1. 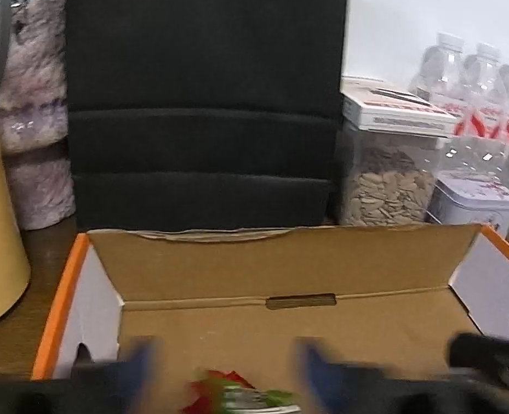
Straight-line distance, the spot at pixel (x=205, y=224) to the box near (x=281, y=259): 12.8 centimetres.
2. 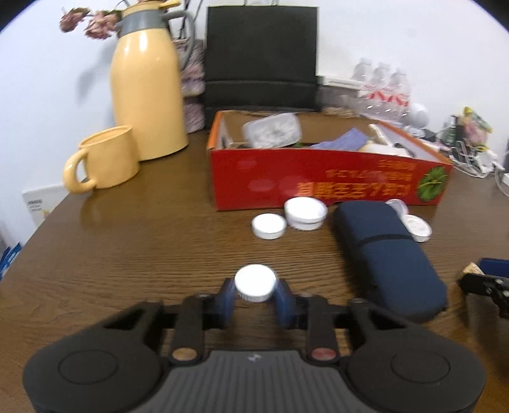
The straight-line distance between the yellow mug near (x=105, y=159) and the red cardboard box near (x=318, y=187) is 29.6 centimetres.
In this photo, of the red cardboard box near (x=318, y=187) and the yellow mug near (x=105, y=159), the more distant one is the yellow mug.
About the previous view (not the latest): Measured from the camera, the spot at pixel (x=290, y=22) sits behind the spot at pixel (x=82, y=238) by 7.5 centimetres.
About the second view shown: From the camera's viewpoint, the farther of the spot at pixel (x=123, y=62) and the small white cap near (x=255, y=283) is the spot at pixel (x=123, y=62).
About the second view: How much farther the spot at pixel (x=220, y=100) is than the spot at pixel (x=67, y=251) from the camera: 27.8 centimetres.
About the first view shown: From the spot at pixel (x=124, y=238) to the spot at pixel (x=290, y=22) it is 22.6 centimetres.
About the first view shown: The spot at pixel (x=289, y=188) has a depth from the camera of 39.3 centimetres.
